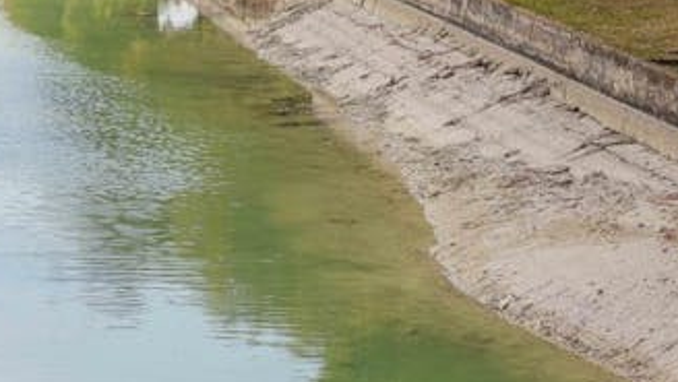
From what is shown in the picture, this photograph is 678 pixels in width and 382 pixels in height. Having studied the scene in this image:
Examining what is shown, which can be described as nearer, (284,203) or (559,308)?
(559,308)

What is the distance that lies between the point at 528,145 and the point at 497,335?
10.0 meters

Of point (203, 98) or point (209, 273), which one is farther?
point (203, 98)

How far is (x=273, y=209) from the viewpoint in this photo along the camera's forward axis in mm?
35993

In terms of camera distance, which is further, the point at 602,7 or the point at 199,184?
the point at 602,7

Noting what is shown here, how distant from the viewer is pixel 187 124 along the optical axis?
4379cm

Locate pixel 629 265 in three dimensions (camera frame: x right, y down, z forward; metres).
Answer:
(3.72, 0.95, 29.46)

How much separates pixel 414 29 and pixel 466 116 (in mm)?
8929

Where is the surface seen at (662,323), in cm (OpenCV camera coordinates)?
(384, 157, 2738)

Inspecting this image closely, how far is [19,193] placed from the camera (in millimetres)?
35990

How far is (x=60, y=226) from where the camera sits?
3359 cm

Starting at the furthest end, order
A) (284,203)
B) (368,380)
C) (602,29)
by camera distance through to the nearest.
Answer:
(602,29), (284,203), (368,380)

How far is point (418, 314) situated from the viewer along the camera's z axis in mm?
29672

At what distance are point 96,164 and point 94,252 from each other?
696 centimetres

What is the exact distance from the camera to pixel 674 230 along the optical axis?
30550 mm

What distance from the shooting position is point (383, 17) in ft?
176

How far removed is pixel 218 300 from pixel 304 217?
5718 millimetres

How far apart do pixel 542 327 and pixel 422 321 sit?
164cm

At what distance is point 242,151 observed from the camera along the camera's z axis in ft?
135

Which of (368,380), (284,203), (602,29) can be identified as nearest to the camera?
(368,380)

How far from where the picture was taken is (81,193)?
36.2m

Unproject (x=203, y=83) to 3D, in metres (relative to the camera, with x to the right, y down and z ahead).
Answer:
(-2.95, -2.35, 49.41)

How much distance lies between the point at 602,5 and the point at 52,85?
1157 centimetres
